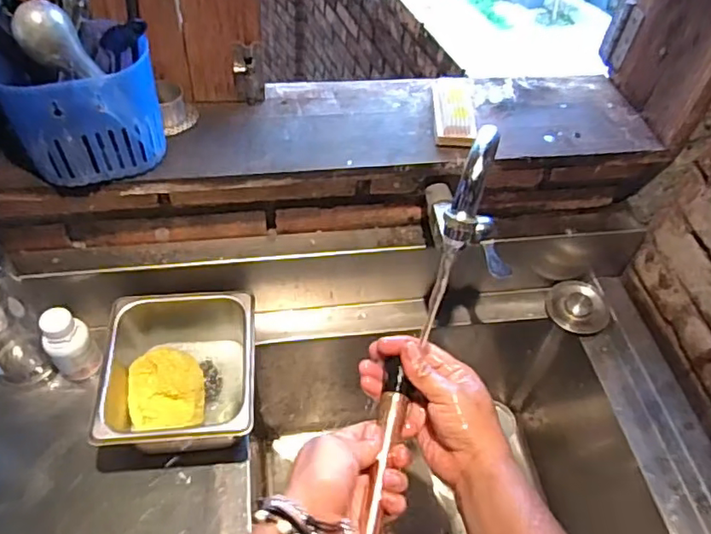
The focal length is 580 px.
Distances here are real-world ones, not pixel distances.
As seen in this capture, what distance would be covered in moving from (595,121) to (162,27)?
50.3cm

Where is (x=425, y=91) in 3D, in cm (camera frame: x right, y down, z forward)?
(8.6, -21.5, 70.7)

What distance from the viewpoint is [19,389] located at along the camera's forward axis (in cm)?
68.7

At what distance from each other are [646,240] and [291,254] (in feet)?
1.562

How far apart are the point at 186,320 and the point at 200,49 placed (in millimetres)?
313

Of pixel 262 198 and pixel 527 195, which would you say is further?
pixel 527 195

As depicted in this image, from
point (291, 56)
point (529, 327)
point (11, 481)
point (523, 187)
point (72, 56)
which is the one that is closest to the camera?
point (72, 56)

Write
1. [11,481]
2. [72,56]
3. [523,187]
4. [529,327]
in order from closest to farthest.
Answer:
[72,56]
[11,481]
[523,187]
[529,327]

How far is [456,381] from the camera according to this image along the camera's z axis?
20.42 inches

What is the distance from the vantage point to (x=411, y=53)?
1556mm

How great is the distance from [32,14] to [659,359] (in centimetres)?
77.3

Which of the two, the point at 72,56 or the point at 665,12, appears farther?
the point at 665,12

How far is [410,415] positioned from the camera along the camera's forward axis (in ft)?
1.751

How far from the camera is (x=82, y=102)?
50.1 cm

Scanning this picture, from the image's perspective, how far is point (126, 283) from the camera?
2.420 feet

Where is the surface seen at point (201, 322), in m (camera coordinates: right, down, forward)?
(-0.188, 0.068, 0.704)

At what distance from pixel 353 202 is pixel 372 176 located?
0.068m

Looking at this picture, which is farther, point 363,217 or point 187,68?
point 363,217

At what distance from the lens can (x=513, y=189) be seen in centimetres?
72.0

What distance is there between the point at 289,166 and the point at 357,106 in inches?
5.26

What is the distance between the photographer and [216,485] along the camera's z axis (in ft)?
2.056

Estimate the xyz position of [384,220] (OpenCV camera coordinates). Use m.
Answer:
(0.037, -0.058, 0.720)

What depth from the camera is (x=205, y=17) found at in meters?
0.592
